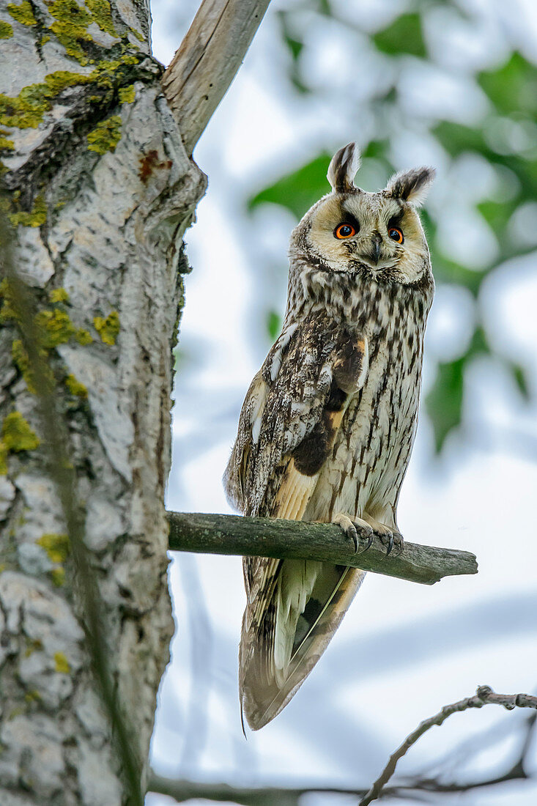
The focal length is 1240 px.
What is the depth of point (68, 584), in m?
0.472
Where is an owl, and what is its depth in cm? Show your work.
Location: (329, 417)
Endpoints: (261, 727), (353, 143)
Size in pixels = sqrt((353 - 261)^2 + (727 - 143)^2) = 591 px
Real size: about 37.0 cm
Distance from the camera = focal length * real size / size in pixels = 1240 * 37.0 / 591 = 77.6 cm
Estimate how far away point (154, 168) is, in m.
0.550
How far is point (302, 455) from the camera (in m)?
0.757
